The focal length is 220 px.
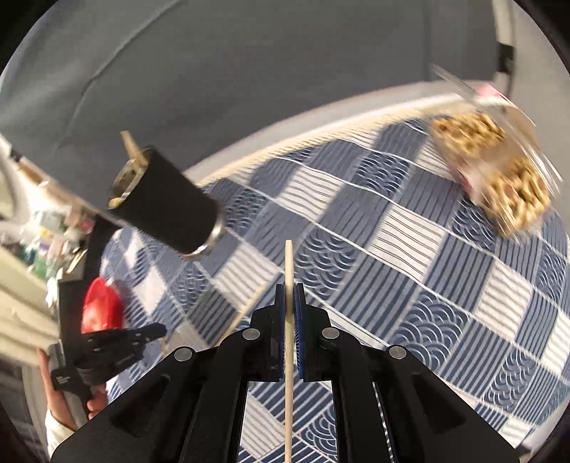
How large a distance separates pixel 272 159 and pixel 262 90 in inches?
5.03

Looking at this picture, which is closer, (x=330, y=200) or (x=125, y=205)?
(x=125, y=205)

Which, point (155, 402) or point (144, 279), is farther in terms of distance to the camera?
point (144, 279)

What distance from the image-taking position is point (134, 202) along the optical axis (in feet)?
0.700

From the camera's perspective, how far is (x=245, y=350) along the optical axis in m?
0.072

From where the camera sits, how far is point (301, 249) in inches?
10.63

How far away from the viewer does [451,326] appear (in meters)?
0.164

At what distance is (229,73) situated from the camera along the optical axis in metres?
0.277

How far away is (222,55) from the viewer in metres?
0.245

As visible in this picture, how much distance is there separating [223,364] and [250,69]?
0.384 metres

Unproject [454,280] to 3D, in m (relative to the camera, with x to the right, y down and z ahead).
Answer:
(0.181, 0.045, 0.181)

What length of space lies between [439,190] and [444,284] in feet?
0.390

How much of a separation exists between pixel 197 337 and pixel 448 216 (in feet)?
1.207

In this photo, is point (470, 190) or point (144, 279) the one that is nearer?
point (470, 190)

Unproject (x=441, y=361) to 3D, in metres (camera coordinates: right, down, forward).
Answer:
(0.159, 0.125, 0.154)

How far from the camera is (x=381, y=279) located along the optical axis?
217 mm

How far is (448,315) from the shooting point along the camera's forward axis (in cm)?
17.0

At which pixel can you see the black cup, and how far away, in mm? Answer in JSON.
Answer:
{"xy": [167, 203], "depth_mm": 250}
